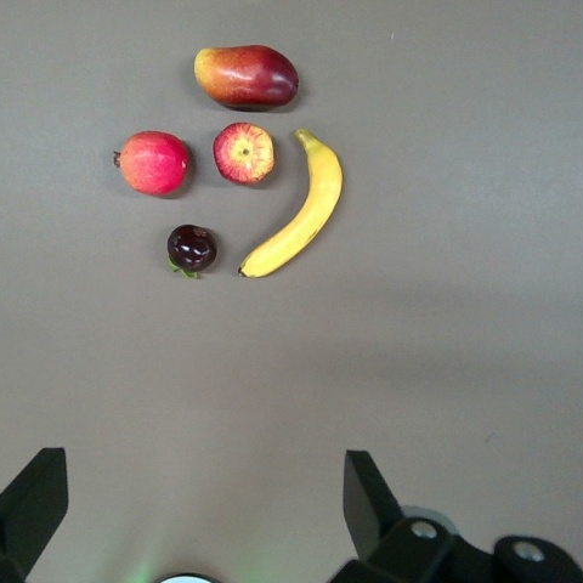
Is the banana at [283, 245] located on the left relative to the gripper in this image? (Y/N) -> N
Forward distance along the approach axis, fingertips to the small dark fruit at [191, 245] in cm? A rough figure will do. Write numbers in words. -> forty-one centimetres
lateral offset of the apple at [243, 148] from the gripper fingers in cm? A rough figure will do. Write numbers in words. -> right: two centimetres
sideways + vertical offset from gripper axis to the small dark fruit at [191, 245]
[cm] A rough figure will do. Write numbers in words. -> left: four centimetres / up: nine centimetres
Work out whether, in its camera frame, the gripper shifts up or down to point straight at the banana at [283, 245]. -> up
